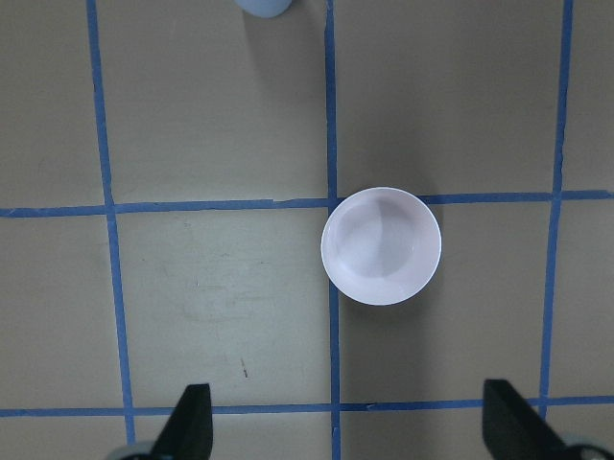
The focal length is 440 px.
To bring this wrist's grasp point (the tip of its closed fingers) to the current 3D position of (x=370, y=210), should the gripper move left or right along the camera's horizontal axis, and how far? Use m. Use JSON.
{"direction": "right", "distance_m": 0.052}

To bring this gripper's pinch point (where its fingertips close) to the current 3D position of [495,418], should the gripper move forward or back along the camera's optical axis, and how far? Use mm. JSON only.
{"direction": "back", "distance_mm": 24}

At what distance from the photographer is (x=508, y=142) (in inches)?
18.34

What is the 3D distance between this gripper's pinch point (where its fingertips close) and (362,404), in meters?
0.383

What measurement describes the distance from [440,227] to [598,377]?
0.256 m

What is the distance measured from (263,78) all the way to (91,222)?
24.2 cm

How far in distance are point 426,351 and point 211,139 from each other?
0.333 m

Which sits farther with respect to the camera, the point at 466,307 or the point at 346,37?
the point at 466,307

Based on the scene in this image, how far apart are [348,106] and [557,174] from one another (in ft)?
0.767

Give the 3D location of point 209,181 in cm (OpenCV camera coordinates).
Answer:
(-10.8, -5.1, 47.4)

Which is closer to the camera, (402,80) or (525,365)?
(402,80)

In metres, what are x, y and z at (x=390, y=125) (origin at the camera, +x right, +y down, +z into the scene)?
(0.083, -0.109, 0.464)

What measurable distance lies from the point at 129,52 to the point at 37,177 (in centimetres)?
16.7

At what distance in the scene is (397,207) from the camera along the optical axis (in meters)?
0.468

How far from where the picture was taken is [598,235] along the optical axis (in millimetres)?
480

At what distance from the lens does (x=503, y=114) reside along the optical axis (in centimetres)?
46.1

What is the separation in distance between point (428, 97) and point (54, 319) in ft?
1.563

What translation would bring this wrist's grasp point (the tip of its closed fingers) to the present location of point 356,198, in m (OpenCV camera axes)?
(0.035, -0.090, 0.299)

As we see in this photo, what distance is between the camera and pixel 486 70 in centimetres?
45.5

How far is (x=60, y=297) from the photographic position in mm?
494

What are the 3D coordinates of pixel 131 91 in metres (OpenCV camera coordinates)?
(-0.186, -0.143, 0.460)

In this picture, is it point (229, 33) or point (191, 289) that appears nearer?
point (229, 33)

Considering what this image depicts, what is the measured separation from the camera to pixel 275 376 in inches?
19.98

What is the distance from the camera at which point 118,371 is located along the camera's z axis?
1.665 feet

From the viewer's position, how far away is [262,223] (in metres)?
0.481
